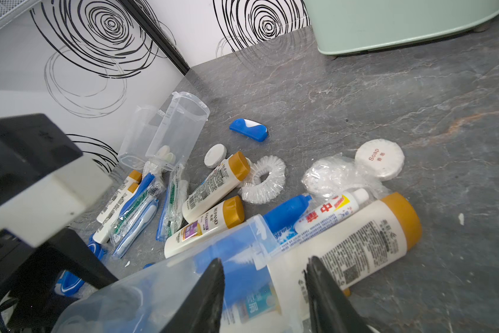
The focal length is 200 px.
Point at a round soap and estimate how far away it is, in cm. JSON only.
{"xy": [380, 153], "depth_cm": 20.7}
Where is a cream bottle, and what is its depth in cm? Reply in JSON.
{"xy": [229, 173], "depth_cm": 27.4}
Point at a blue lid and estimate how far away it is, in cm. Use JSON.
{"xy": [285, 214], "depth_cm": 19.0}
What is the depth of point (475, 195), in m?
0.160
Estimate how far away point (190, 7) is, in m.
0.624
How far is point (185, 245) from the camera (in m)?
0.259
